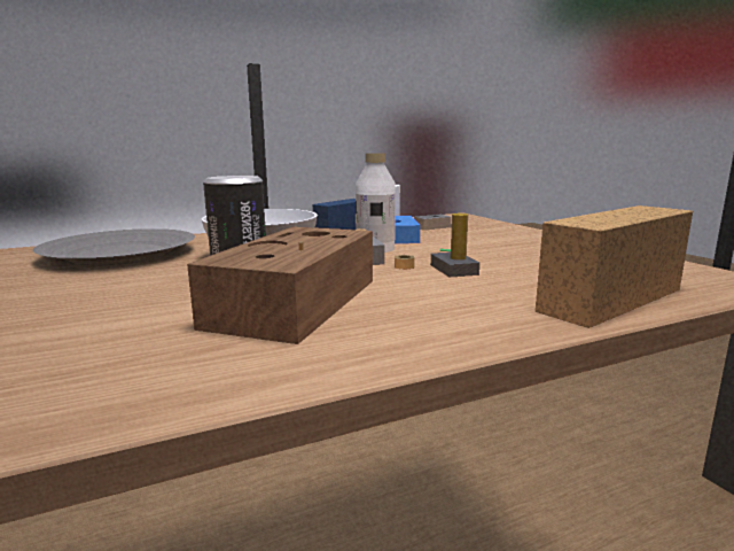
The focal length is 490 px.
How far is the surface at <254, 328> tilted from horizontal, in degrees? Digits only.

90

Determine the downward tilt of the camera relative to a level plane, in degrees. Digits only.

15

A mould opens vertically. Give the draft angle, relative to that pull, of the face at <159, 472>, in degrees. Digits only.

0

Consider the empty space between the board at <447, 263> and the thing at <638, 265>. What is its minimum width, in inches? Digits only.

5

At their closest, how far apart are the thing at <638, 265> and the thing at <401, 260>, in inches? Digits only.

8

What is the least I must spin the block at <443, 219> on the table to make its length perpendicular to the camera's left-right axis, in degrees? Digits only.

63

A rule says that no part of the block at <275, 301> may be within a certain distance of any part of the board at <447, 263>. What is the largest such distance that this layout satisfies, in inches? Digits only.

4

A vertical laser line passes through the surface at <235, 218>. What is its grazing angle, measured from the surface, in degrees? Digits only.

0

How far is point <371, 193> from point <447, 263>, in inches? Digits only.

7

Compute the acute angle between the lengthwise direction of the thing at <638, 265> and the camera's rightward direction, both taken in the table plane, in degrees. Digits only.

37

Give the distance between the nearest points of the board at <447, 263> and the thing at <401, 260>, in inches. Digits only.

1

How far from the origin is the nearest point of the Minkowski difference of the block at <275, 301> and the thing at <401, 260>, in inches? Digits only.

3

